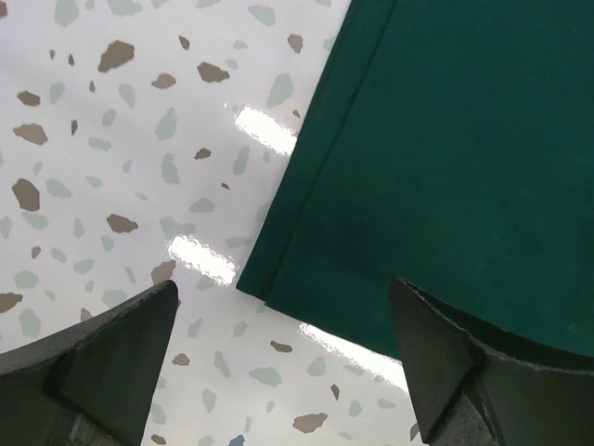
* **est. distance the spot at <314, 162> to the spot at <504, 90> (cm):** 12
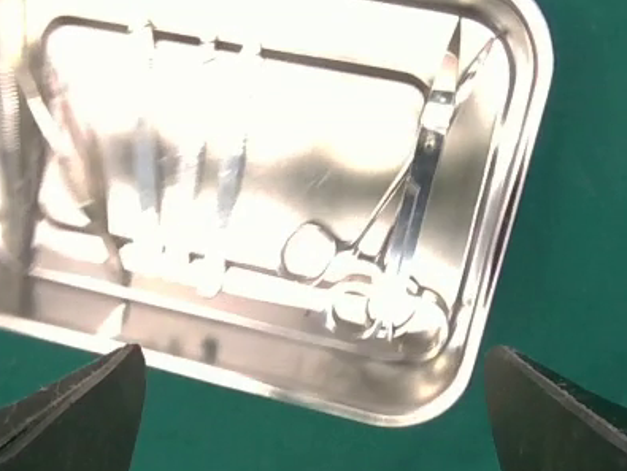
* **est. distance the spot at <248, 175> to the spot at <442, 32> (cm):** 10
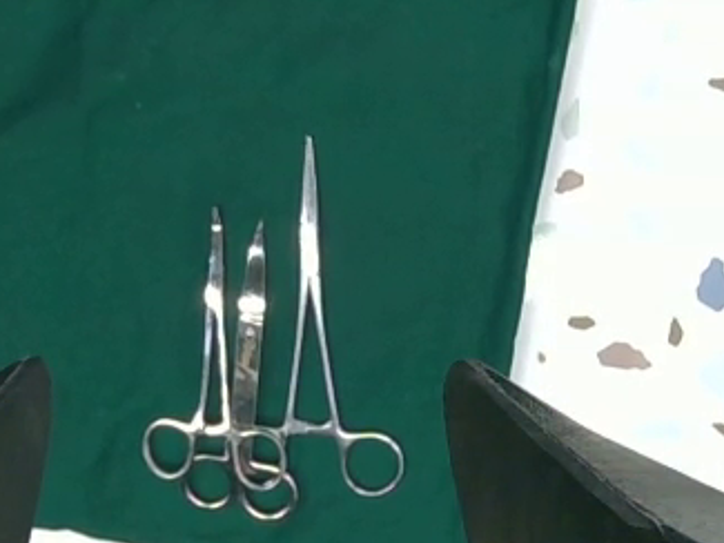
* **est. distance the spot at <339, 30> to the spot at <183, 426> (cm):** 18
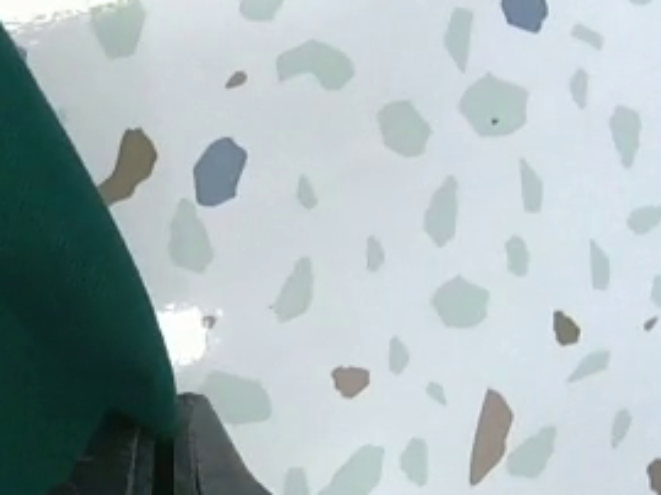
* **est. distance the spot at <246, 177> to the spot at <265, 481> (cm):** 8
